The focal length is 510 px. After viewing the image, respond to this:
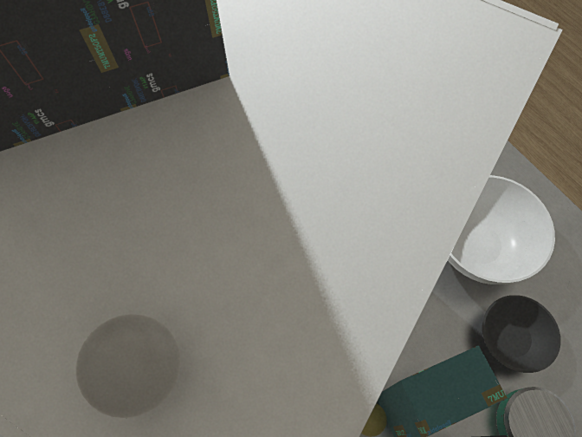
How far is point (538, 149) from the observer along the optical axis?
62.02 inches

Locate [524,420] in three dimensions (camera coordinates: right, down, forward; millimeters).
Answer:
(280, 243, 607)

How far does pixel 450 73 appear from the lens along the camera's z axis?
288mm

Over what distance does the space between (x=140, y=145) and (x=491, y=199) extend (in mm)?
596

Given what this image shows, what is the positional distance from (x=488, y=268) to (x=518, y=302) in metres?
0.062

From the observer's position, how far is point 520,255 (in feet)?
2.336

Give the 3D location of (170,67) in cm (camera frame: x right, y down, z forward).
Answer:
(-6.2, -7.8, 26.3)

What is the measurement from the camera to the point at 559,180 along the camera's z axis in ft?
5.021

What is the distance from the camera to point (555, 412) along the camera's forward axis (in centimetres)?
61.1

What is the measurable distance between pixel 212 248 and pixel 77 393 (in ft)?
0.279

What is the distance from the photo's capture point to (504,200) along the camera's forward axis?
2.393 feet

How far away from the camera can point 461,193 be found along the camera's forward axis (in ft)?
0.843

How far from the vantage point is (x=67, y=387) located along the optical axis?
0.723 feet

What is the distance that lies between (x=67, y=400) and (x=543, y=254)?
24.82 inches

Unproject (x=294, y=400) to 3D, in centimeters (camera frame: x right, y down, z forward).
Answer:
(0.2, 7.8, 21.7)

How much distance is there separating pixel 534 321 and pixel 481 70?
1.633 feet

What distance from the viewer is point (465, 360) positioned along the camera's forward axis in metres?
0.506

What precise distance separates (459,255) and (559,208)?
179 mm
